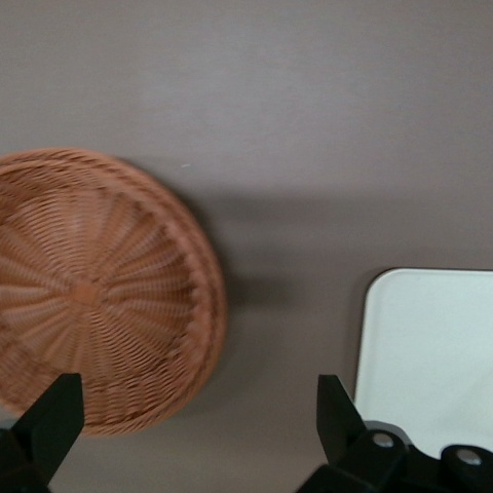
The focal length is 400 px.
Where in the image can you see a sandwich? can't see any sandwich
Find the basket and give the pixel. x=70, y=288
